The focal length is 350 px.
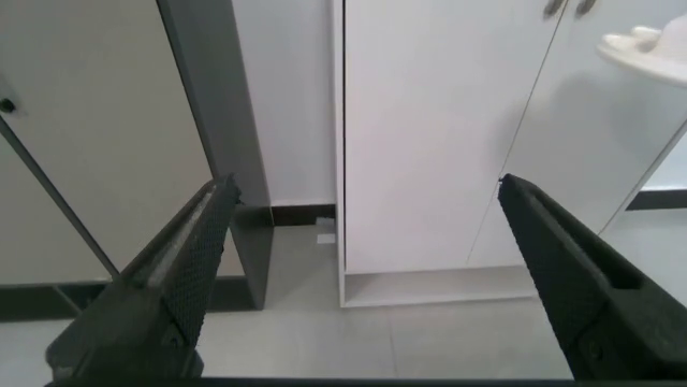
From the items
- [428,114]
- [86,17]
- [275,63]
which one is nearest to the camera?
[86,17]

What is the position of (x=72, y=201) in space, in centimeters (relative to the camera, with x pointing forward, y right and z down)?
(56.3, -43.9, 0.6)

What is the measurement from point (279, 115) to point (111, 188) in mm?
328

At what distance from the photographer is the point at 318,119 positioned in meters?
0.730

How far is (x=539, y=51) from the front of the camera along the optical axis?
1.405ft

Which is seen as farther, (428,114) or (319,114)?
(319,114)

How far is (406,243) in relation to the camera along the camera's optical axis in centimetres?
65.3

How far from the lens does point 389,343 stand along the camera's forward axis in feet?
2.419

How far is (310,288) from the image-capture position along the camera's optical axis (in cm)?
83.8

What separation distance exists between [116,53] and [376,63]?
304 mm

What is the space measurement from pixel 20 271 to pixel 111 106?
18.76 inches

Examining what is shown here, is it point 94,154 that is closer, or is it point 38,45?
point 38,45

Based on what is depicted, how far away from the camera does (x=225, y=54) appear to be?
543mm

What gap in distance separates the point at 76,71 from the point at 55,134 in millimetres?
115

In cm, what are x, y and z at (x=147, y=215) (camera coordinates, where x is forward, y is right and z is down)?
(58.2, -32.6, 2.9)

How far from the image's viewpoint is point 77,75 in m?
0.417

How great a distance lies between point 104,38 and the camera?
39.0cm

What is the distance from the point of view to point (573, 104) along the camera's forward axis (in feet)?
1.572

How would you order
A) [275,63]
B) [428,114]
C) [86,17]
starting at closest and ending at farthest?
[86,17] → [428,114] → [275,63]

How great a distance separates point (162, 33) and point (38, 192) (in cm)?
36.5

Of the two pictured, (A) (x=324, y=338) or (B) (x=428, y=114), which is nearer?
(B) (x=428, y=114)

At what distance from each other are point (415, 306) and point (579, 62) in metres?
0.571

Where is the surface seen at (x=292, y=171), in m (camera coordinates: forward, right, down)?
(0.826, -0.118, -0.063)
